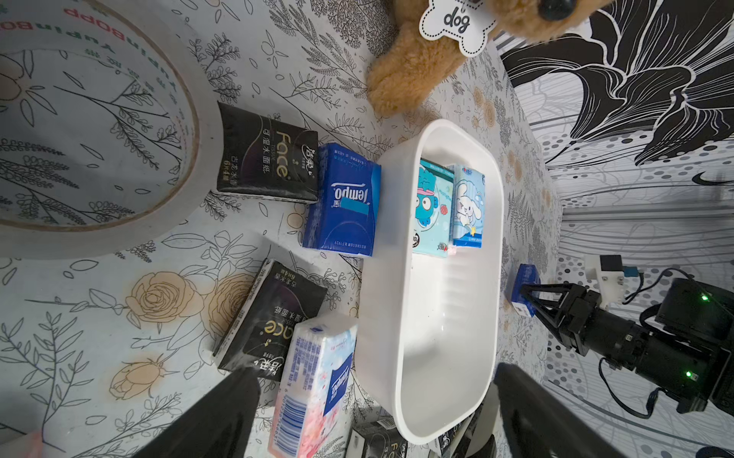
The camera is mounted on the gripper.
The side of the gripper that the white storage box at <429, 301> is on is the right.
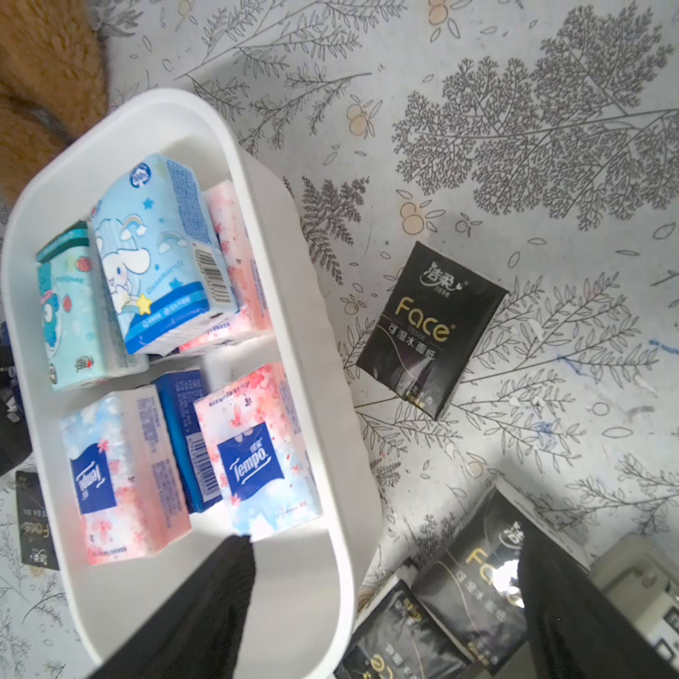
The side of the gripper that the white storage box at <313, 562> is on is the left.
